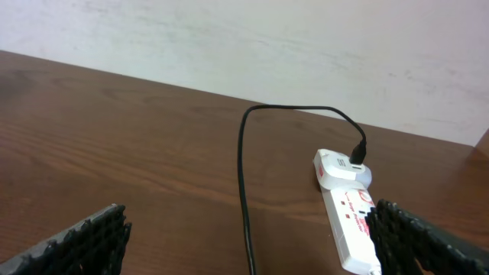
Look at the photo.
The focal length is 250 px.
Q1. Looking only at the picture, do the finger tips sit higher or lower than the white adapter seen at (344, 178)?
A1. lower

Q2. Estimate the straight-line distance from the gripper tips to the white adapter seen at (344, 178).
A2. 274 millimeters

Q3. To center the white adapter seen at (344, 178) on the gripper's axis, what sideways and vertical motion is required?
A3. right: 135 millimeters / down: 118 millimeters

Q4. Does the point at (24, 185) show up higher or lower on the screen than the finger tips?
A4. higher

